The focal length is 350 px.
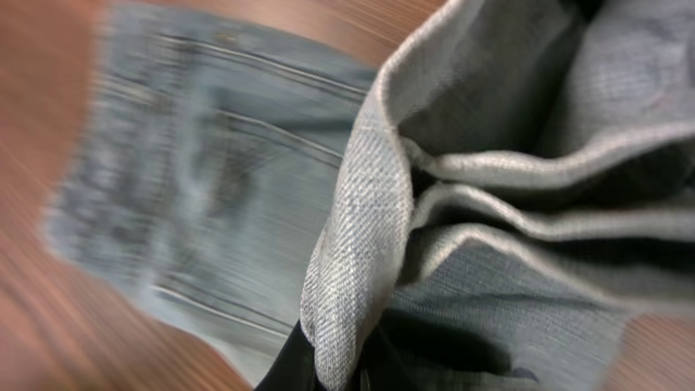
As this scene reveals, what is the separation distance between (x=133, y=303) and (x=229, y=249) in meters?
0.098

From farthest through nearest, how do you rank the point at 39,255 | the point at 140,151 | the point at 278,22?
1. the point at 39,255
2. the point at 140,151
3. the point at 278,22

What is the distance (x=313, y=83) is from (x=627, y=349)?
24.8cm

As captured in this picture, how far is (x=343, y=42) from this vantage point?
236 millimetres

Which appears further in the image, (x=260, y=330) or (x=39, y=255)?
(x=39, y=255)

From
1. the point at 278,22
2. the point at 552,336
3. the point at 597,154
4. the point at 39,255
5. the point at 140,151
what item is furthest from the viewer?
the point at 39,255

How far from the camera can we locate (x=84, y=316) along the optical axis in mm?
288

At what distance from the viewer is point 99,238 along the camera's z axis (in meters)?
0.283

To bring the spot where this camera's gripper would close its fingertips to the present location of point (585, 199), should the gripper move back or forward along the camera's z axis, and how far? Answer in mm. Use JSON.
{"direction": "forward", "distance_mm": 62}

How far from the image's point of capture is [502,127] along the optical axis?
0.163 m

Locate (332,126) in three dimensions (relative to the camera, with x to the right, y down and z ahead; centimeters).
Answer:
(-0.8, -4.5, 23.5)

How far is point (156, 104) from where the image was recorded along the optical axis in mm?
269

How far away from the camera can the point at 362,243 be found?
0.240 feet

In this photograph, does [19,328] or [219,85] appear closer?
[219,85]

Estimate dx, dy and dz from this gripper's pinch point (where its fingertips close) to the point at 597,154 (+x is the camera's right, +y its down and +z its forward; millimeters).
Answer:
(104, -51, 48)

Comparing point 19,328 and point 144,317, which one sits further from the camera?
point 19,328

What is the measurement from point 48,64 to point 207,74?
0.514 feet

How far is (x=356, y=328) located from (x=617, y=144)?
0.135 m

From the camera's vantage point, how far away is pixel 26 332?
0.303m

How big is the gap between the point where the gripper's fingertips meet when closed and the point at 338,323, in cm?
2.7

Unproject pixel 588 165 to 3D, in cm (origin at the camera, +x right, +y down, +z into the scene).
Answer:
(10.1, -1.2, 14.5)

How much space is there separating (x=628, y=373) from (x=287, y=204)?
0.752 feet

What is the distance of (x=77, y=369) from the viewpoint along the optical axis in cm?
29.1

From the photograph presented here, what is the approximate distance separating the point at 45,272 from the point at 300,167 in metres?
0.246

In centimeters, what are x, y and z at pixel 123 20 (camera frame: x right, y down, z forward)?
(-17.3, -13.6, 27.3)

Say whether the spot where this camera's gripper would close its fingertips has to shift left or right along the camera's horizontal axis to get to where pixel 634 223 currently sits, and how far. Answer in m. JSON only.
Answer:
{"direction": "right", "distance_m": 0.124}

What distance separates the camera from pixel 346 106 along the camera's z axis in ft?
0.761
